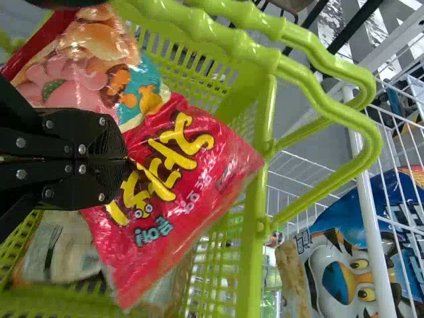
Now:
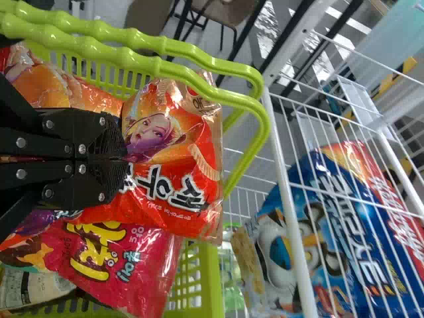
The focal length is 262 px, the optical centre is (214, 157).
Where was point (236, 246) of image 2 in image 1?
[281, 259]
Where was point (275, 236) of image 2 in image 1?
[331, 261]
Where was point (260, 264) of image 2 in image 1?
[308, 287]
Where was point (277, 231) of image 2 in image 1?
[334, 255]
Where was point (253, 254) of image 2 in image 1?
[302, 274]
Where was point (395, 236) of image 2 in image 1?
out of view
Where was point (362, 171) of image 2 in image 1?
out of view
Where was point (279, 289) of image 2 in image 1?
out of view
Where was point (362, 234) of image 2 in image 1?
out of view
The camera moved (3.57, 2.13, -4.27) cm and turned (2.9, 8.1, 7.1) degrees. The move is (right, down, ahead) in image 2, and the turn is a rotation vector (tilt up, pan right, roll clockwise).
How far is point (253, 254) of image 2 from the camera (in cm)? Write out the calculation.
Same point in image 1: (302, 274)
Lens distortion: small
With the camera's turn undone = (302, 274) rotated by (-2.9, -8.1, -7.1) degrees = (278, 276)
Parallax in x = 278 - 253 = 25 px
Pixels from centre = 278 - 214 = 64 px
Depth = (focal length · move right - pixels from centre · move ahead) / parallax = (262 · 3.57 - 64 · (-4.27)) / 25 = (935.34 - (-273.28)) / 25 = 1208.62 / 25 = 48.3 cm
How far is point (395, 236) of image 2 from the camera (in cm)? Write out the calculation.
Same point in image 1: out of view, so can't triangulate
Estimated depth ≈ 36.2 cm
